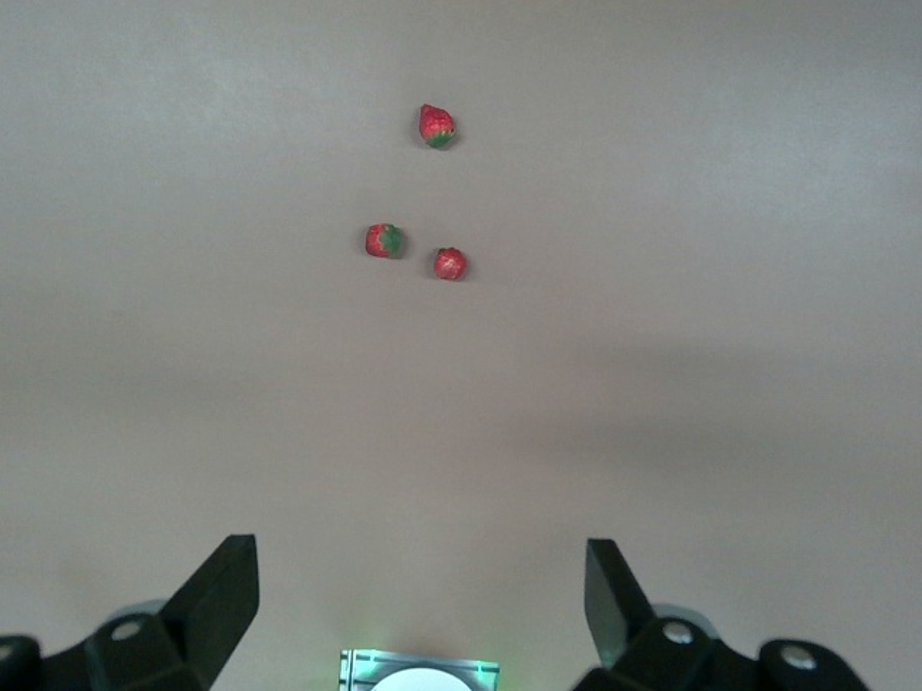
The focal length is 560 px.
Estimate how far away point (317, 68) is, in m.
0.506
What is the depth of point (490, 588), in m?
0.656
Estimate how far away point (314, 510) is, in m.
0.626
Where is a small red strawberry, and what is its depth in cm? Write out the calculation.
Pixel: (437, 125)
Edges: (437, 108), (437, 147)
Span in the image = 147 - 108 = 39 px
Actual span ≈ 3.3 cm
Depth = focal length * actual span / span in the image = 560 * 3.3 / 39 = 47.4 cm
